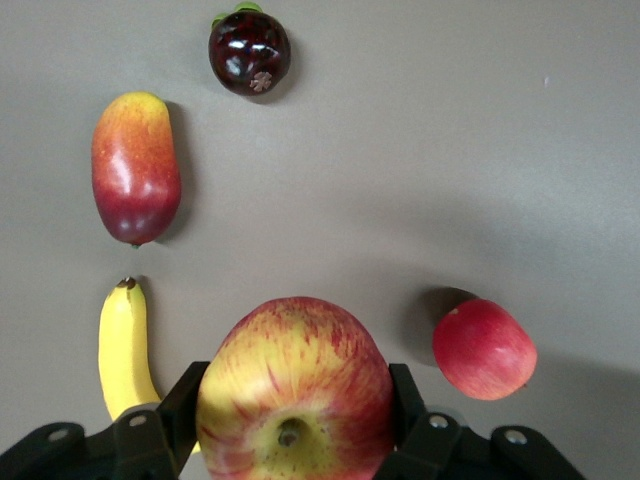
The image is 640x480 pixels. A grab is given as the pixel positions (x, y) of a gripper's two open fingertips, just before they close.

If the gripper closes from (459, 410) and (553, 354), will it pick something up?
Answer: No

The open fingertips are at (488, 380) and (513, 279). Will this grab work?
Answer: No

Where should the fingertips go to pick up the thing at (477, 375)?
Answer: [[433, 376], [528, 317]]

